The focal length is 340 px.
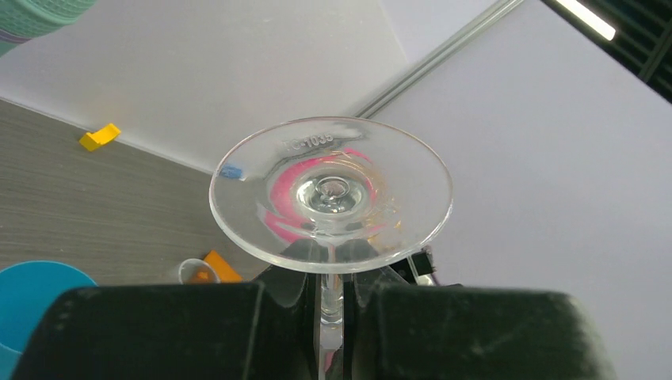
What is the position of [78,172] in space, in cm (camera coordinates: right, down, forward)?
(-42.9, -3.2, 56.5)

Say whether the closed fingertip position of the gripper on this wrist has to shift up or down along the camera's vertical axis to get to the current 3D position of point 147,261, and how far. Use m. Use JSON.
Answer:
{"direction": "down", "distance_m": 0.100}

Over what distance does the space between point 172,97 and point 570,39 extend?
938mm

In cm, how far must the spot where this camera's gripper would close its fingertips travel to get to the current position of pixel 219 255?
61.1

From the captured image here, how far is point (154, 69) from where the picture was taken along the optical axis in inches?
24.59

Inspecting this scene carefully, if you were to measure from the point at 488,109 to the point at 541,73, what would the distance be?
5.86 inches

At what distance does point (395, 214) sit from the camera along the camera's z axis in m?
0.099

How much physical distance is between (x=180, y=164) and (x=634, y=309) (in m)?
1.009

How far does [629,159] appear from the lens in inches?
28.51

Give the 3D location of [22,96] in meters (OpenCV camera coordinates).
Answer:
(-0.517, -0.157, 0.558)

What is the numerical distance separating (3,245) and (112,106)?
32.4 cm

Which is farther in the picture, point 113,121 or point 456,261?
point 456,261

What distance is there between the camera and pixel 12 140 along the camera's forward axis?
0.504 metres

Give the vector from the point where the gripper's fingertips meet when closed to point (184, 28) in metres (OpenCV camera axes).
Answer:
(-0.261, -0.301, 0.441)

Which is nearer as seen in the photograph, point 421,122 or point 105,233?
point 105,233

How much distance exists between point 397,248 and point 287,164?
0.160 ft

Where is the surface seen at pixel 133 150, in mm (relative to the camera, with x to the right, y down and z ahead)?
(-420, -84, 705)

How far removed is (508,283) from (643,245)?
0.867ft

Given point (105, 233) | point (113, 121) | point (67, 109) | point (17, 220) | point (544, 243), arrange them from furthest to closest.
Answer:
point (544, 243), point (113, 121), point (67, 109), point (105, 233), point (17, 220)

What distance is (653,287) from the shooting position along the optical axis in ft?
2.160

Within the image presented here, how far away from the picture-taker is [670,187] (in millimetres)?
685

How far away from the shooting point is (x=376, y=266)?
88 millimetres

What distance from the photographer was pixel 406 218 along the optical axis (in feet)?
0.319

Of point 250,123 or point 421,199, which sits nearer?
point 421,199

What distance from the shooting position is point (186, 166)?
32.70 inches

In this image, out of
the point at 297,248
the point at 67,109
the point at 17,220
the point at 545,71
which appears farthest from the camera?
the point at 545,71

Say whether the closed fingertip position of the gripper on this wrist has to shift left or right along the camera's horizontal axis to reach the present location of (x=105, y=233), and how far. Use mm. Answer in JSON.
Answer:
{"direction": "left", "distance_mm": 363}
